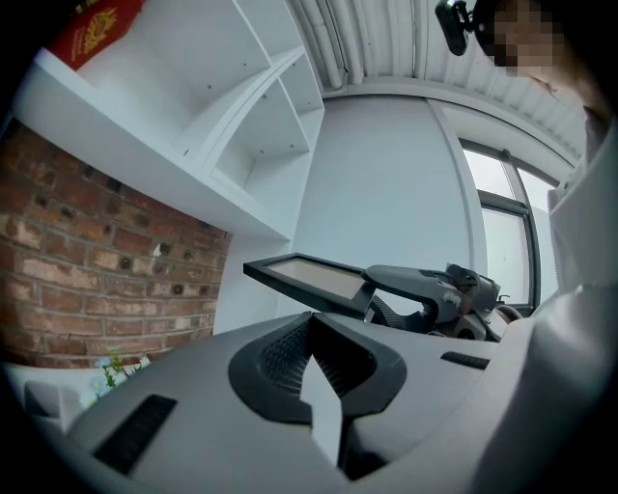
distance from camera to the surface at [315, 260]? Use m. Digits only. 0.228
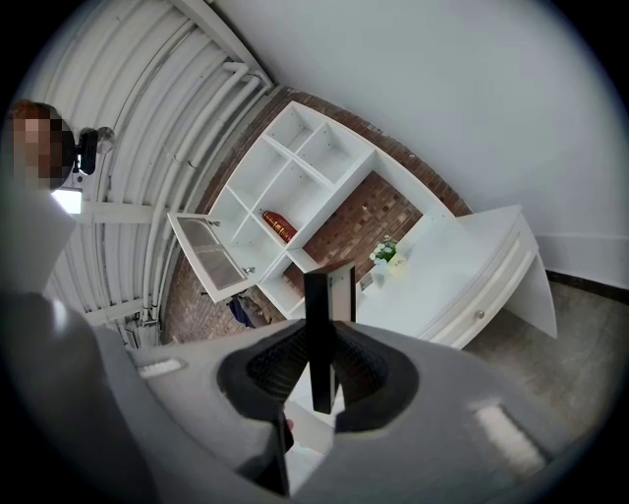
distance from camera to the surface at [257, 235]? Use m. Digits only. 1.091
